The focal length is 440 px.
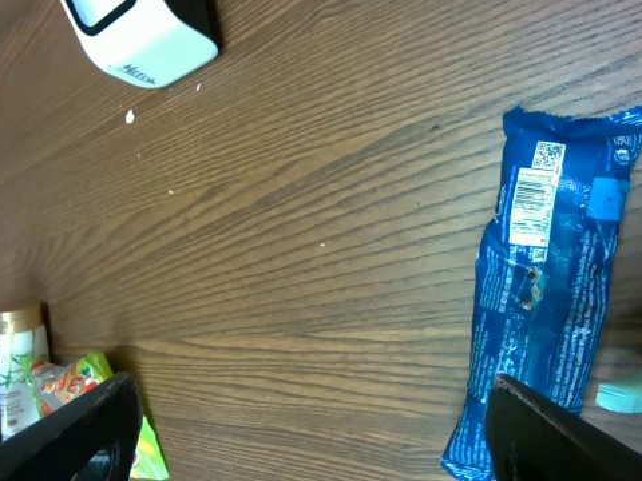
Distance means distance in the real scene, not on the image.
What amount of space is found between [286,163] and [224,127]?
0.07 metres

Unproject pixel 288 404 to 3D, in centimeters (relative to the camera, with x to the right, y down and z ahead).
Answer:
(-2.4, 12.1, 31.9)

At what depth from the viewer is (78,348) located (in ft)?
1.55

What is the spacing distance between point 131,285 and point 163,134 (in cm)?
14.8

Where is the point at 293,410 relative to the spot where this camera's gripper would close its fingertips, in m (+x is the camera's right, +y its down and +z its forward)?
(-0.018, 0.090, 0.222)

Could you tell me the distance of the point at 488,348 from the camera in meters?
0.21

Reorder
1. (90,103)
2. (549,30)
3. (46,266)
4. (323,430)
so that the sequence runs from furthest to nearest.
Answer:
(46,266) → (90,103) → (323,430) → (549,30)

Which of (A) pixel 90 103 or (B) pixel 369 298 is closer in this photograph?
(B) pixel 369 298

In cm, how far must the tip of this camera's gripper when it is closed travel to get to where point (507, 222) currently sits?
14.6

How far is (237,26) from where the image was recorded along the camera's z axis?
0.31 m

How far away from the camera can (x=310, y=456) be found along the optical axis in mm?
312

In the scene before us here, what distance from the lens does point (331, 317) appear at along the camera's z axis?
0.29m

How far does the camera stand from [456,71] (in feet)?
0.77

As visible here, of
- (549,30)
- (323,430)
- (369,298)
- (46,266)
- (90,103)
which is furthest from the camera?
(46,266)

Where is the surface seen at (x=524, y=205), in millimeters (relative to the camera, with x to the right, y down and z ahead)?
(92, -16, 197)

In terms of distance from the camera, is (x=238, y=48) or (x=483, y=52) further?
(x=238, y=48)

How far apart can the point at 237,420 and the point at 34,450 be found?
0.31 m

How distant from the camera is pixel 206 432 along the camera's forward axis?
371mm

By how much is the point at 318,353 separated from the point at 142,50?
0.25 meters

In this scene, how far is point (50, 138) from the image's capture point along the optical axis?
0.47m

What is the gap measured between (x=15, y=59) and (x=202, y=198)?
1.137 feet

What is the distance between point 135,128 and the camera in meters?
0.39

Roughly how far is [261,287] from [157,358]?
151mm

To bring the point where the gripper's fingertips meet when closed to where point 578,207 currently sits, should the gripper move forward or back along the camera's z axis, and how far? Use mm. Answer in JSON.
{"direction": "forward", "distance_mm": 91}

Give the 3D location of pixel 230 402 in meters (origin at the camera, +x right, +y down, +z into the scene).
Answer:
(-0.074, 0.132, 0.351)

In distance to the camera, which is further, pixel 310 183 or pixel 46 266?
pixel 46 266

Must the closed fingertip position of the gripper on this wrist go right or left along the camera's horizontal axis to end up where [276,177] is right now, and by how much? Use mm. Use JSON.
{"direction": "left", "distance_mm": 29}
